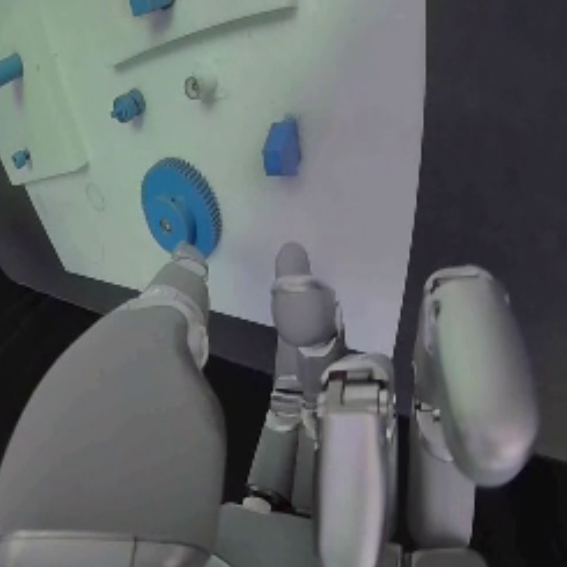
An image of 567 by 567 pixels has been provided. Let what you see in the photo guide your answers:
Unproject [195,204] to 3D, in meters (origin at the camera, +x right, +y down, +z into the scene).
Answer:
(-0.053, -0.039, 0.187)

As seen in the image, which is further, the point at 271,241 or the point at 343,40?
the point at 271,241

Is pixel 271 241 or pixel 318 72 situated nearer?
pixel 318 72

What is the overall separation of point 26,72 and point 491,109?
11.38 inches

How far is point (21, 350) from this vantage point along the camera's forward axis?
0.836 metres

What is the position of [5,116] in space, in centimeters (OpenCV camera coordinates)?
(-24.5, -13.3, 20.3)

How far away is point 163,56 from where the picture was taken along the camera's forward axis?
151 mm

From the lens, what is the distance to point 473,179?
0.133 meters

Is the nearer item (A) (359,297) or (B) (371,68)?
(B) (371,68)

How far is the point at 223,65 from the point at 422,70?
9.2cm

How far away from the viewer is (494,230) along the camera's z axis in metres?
0.142

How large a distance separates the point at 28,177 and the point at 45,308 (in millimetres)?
942

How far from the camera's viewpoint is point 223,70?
5.74 inches

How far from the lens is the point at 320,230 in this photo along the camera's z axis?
0.181 metres

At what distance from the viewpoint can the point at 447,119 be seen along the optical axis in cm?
12.4

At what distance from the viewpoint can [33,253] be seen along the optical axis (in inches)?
14.61

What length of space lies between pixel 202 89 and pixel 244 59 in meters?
0.023

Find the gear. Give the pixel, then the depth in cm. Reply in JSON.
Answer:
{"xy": [174, 202], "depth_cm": 18.4}
